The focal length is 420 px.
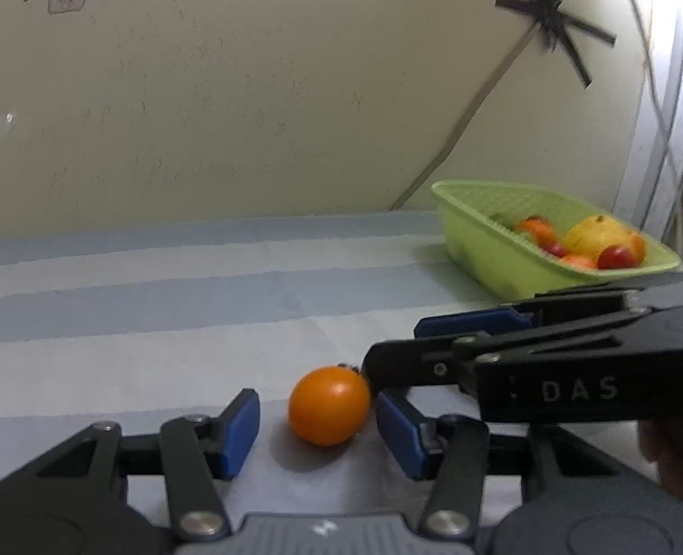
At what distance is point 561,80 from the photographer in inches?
17.17

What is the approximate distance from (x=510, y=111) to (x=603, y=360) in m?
0.429

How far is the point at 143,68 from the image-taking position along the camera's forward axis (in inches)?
11.39

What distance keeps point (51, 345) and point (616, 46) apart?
2.343 feet

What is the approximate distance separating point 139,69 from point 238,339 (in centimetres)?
25.0

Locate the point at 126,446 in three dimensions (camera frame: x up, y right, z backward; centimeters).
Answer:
(-4.0, -5.1, -8.4)

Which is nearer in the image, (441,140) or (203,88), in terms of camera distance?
(203,88)

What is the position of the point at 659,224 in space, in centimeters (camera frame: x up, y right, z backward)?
(9.7, 53.0, -54.1)

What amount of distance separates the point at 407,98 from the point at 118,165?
0.925 feet

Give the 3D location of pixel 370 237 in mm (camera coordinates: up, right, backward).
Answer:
(35, 25, -357)

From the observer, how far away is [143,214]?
0.351m

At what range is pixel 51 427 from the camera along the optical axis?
0.459 ft

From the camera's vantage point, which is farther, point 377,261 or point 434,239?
point 434,239

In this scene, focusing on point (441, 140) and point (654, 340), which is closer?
point (654, 340)

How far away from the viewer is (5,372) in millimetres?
161

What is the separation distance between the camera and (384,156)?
1.354 feet

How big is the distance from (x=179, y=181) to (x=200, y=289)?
14.9 cm

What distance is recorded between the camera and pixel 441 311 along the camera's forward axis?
0.255 metres

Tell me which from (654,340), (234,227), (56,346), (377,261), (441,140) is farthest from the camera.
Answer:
(441,140)

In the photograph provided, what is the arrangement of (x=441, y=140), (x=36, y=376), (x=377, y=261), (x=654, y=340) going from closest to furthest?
(x=654, y=340), (x=36, y=376), (x=377, y=261), (x=441, y=140)

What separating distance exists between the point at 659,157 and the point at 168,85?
2.270 ft

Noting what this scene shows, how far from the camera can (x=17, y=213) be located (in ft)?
0.974

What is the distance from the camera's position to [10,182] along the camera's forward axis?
0.282 m
